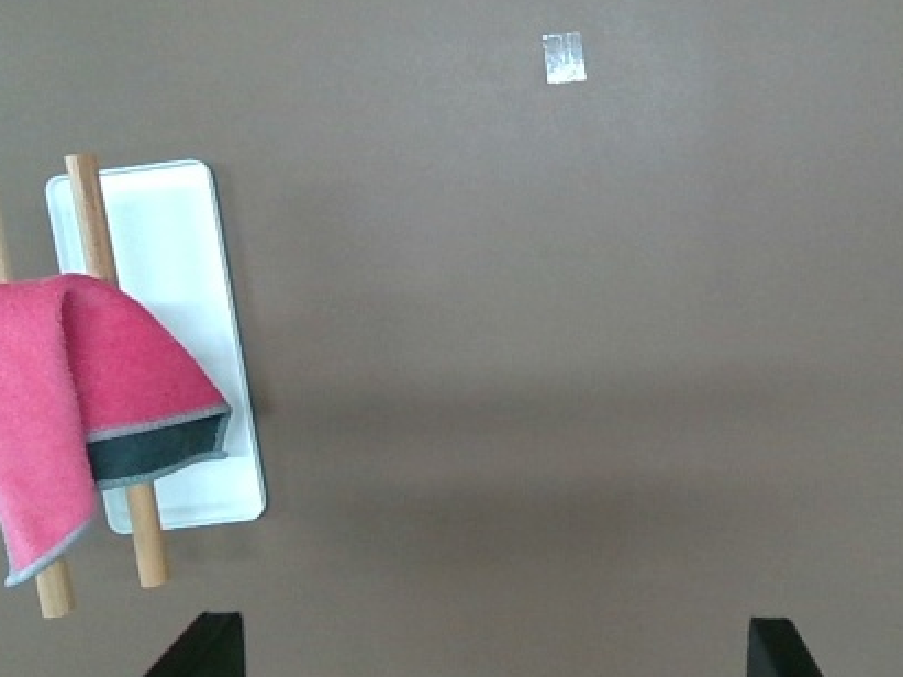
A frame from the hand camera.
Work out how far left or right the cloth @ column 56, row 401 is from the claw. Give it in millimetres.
236 mm to the left.
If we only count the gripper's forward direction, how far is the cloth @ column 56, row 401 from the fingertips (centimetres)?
25.3 cm.
